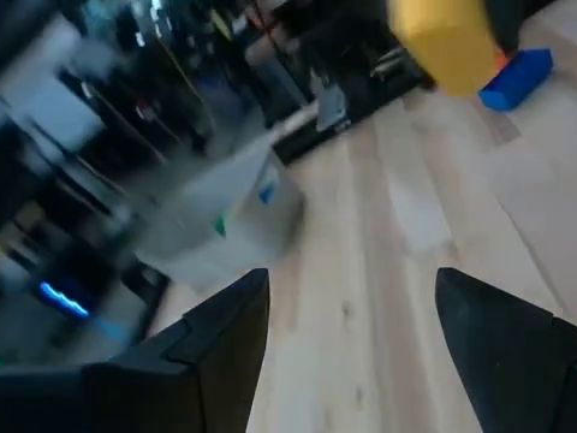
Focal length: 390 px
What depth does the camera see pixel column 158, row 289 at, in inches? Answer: 22.7 inches
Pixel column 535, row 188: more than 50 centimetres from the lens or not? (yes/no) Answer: no
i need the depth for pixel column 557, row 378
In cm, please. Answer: 5.7 centimetres
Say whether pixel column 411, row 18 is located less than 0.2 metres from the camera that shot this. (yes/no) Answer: yes
